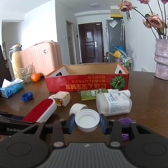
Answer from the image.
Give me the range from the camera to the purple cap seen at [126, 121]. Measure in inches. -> about 7.0 in
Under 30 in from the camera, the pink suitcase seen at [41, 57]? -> yes
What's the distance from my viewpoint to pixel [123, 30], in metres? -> about 2.461 m
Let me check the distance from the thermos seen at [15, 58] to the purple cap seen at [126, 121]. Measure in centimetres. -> about 85.0 cm
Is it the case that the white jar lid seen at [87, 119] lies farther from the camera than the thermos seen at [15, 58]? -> no
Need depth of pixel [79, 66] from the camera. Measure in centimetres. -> about 56.5 cm
